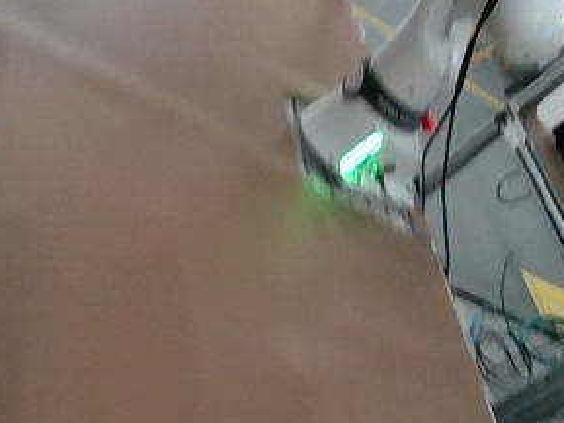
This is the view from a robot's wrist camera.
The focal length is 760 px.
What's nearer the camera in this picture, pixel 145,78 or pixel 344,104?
Pixel 145,78

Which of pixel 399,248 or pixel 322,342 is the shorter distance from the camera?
Pixel 322,342

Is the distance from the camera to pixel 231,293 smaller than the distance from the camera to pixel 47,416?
No

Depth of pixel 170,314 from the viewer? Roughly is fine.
About 742mm

